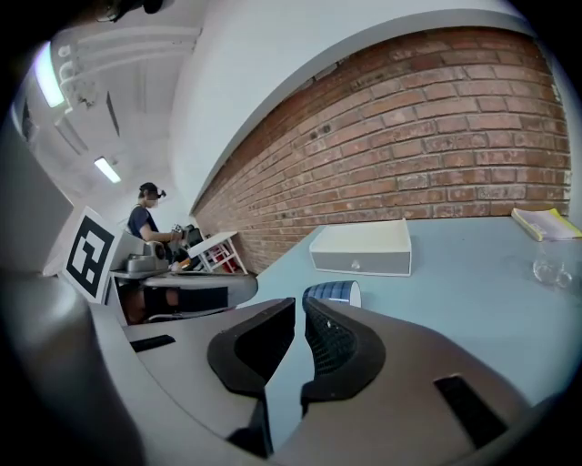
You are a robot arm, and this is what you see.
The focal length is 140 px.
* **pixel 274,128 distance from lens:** 65 centimetres
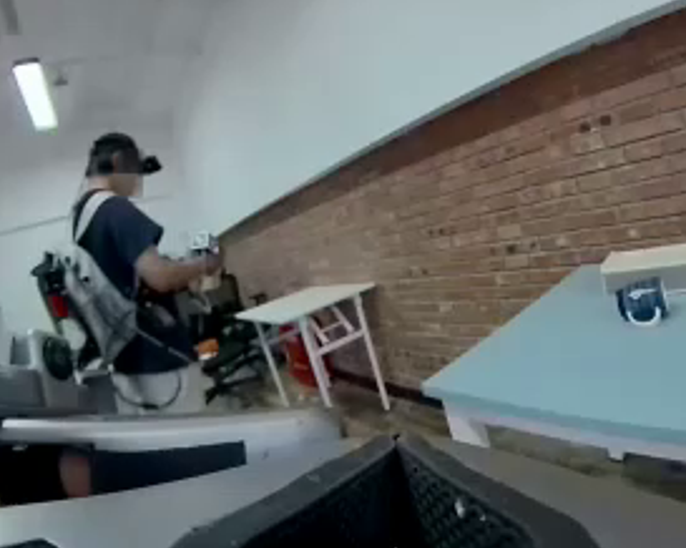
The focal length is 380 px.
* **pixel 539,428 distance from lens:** 50 centimetres
